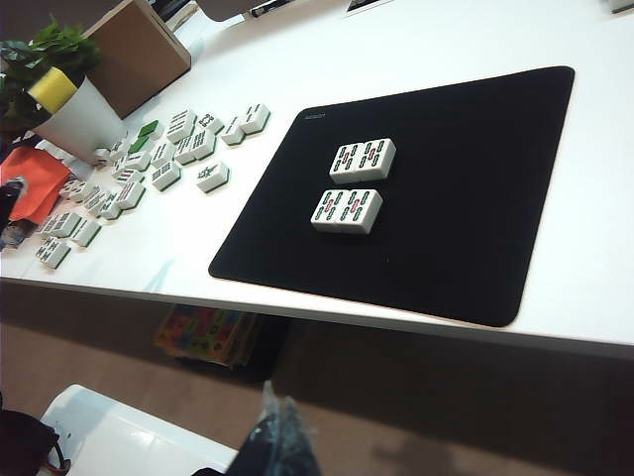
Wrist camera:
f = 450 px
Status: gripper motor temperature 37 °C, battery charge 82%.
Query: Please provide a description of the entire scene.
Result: A white table holds a black mat with a few white tiles bearing red and green markings arranged in two groups. To the left of the mat, many more tiles are scattered near a plant in a white pot, a brown box and a bright orange-red item. Beneath the table, the floor is brownish, and part of a white object is visible in the lower left.
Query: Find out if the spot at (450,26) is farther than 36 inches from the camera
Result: nope
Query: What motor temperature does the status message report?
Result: 37 °C
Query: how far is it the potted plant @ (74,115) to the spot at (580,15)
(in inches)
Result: Around 35.1 inches, point to point.
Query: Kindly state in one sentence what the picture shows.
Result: The picture shows mahjong-style tiles on a white table, some placed on a black mat and others scattered beside it.
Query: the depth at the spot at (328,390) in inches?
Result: 52.9 inches from the camera.
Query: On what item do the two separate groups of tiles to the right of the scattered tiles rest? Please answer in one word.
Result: Mat
